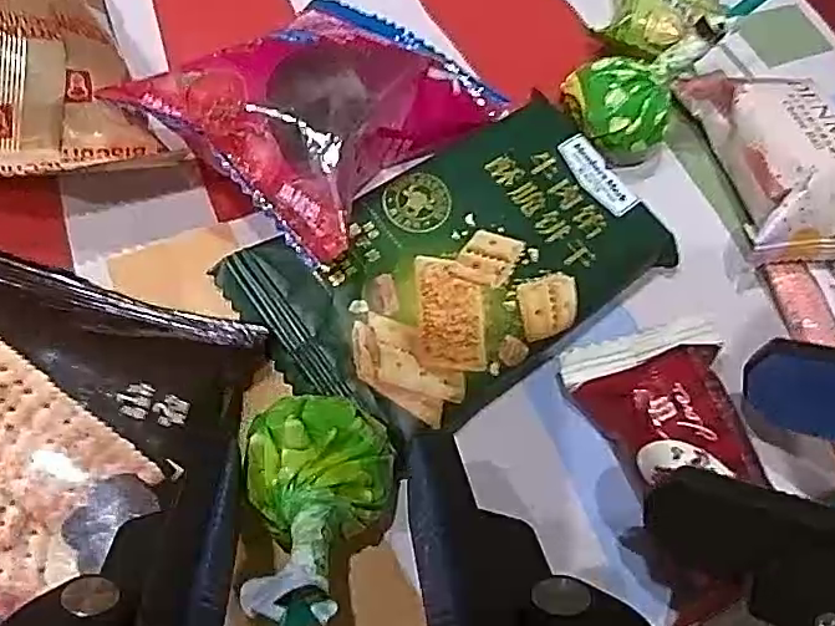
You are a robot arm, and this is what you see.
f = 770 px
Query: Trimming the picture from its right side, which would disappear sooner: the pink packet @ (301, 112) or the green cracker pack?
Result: The green cracker pack.
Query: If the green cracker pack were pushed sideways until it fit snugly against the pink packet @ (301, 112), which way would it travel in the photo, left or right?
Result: Left.
